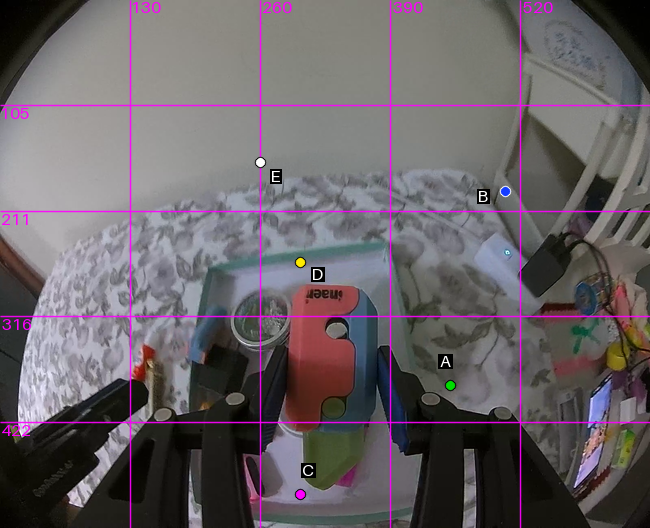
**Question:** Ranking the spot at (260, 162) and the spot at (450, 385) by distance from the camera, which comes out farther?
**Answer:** the spot at (260, 162)

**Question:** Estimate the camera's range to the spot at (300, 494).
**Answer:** 7.2 inches

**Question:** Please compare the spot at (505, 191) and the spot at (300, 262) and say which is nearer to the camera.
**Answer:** the spot at (300, 262)

